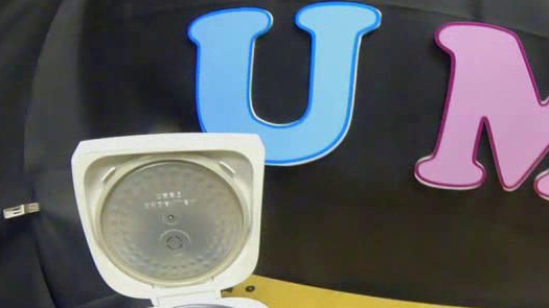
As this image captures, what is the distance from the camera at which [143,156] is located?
0.370 m

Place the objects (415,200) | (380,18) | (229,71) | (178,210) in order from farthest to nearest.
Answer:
1. (229,71)
2. (415,200)
3. (380,18)
4. (178,210)

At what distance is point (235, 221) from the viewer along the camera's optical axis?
0.434 metres

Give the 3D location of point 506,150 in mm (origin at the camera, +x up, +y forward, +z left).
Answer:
(18, 420, -344)

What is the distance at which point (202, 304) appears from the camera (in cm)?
42.3

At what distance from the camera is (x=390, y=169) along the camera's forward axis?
0.511 metres

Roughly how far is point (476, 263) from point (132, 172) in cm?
59.3

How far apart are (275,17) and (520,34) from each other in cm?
37.3

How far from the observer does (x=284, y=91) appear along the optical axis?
54.0 centimetres

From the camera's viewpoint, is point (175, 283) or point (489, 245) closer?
point (175, 283)

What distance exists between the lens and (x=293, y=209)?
0.612 m

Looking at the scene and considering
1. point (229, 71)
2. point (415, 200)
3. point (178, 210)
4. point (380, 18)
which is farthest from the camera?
point (229, 71)

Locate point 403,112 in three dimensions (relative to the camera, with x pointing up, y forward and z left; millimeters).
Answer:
(76, 476, -187)

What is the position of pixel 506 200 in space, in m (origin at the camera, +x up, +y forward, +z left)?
(-0.078, 0.444, -0.374)

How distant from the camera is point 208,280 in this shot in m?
0.444

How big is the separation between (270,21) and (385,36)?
0.610 feet

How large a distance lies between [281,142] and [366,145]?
141 millimetres

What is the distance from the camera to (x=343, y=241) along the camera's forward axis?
597 millimetres

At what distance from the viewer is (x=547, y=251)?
1.431 feet

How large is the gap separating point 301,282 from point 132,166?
48.9 cm

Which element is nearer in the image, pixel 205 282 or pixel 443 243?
pixel 205 282

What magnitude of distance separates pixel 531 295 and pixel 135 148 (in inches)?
29.90

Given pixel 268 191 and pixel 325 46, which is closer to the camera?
pixel 325 46
